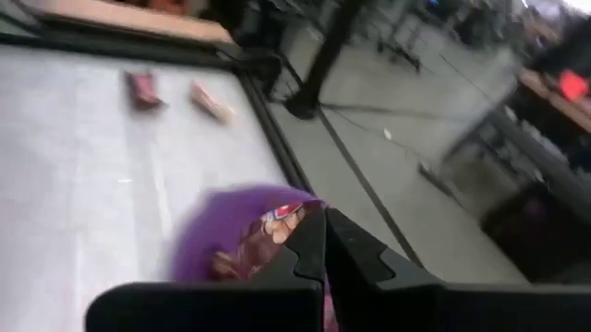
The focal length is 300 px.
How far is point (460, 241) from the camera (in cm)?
186.6
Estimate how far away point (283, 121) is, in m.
1.983
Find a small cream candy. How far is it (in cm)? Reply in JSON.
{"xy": [220, 111], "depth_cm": 43.2}
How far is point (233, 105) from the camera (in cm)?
47.5
